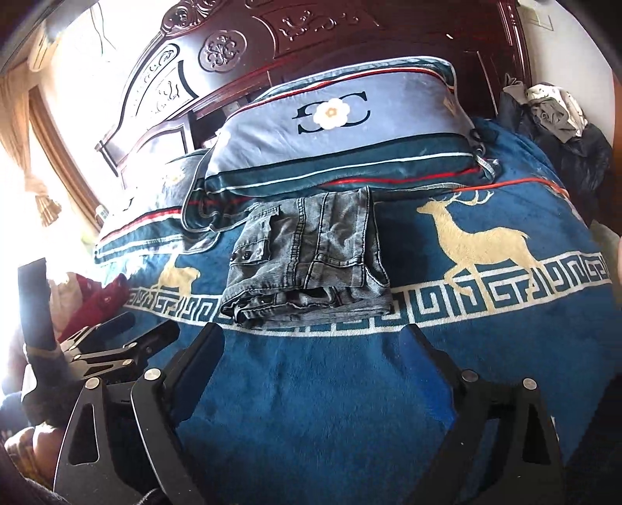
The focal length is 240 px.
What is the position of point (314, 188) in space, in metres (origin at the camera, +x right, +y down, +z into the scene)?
(0.011, -0.145, 0.476)

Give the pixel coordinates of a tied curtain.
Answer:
(27,147)

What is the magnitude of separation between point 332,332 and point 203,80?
100.1 cm

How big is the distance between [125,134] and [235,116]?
919 millimetres

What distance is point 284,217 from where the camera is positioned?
362 mm

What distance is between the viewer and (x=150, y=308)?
0.414 metres

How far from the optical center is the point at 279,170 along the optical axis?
0.499 meters

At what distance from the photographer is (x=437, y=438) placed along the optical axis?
0.492ft

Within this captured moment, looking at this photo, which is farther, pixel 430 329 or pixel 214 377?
pixel 214 377

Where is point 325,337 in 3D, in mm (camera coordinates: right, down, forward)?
(20, 94, 276)

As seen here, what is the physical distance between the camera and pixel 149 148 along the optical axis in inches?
32.66

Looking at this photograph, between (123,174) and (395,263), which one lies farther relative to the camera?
(123,174)

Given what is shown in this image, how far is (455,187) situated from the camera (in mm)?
348

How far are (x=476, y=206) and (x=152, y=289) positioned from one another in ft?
2.160

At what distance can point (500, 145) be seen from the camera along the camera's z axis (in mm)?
352

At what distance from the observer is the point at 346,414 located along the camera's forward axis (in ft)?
0.657

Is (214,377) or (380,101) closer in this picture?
(214,377)

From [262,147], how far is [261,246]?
30.7cm
